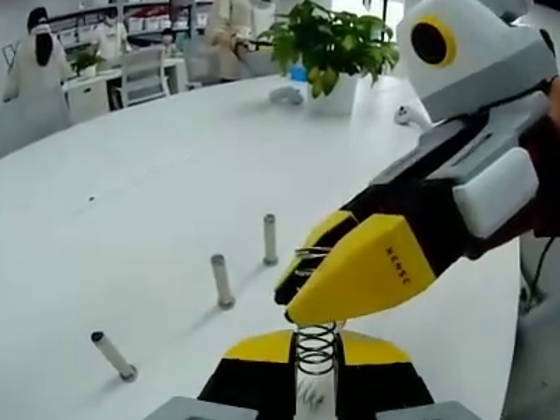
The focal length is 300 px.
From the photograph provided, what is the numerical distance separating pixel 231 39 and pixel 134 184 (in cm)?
121.3

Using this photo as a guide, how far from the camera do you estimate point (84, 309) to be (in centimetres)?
24.9

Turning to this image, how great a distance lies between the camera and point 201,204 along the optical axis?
414 mm

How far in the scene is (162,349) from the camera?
0.731 ft

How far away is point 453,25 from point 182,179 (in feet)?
1.492

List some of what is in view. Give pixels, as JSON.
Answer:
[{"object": "spring", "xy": [316, 342]}]

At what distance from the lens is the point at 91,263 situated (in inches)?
11.99

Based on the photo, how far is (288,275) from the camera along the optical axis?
0.117m

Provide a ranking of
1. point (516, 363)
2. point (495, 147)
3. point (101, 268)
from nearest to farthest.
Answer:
point (495, 147) < point (516, 363) < point (101, 268)

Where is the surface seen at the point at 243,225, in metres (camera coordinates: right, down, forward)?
(-0.046, 0.020, 0.373)

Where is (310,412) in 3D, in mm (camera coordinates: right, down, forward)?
(17, 149, 179)

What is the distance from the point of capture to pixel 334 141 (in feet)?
2.057

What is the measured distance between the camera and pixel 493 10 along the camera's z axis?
0.086 m

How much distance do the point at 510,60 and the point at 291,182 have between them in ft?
1.293

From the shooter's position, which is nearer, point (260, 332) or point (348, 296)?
point (348, 296)

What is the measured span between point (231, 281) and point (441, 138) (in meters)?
0.237

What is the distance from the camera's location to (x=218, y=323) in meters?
0.250

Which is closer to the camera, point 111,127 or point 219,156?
point 219,156
